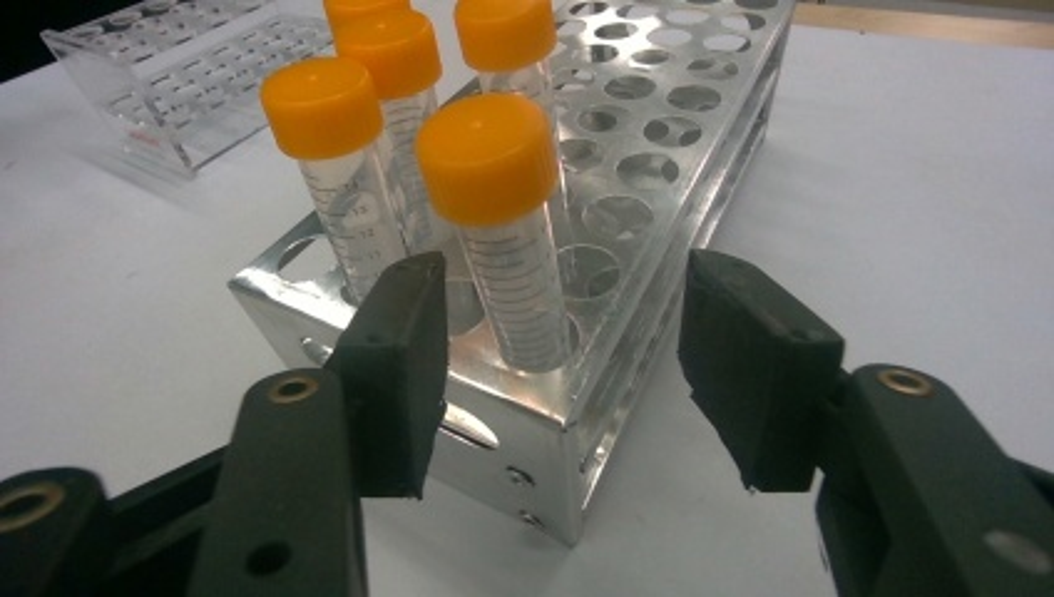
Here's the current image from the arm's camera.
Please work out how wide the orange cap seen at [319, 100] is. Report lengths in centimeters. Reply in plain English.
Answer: The orange cap seen at [319, 100] is approximately 2 cm in width.
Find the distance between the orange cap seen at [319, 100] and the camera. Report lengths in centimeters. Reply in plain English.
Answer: The depth at the orange cap seen at [319, 100] is 10 cm.
